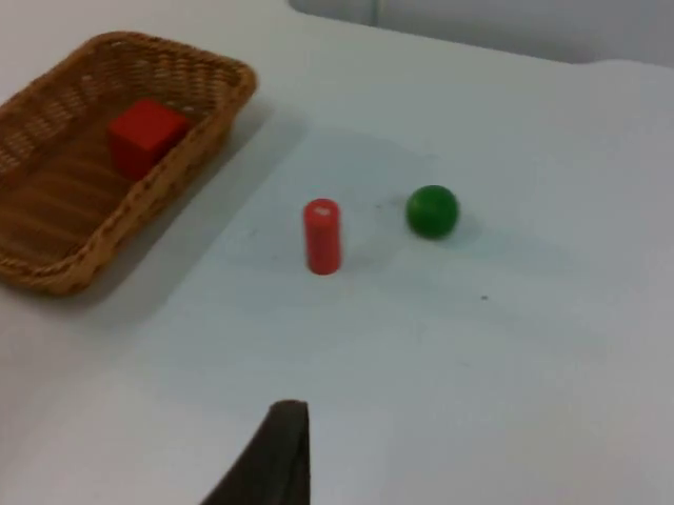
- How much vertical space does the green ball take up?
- Around 0.039 m
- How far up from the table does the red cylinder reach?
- Around 0.062 m
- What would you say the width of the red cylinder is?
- Around 0.026 m
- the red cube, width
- Around 0.069 m
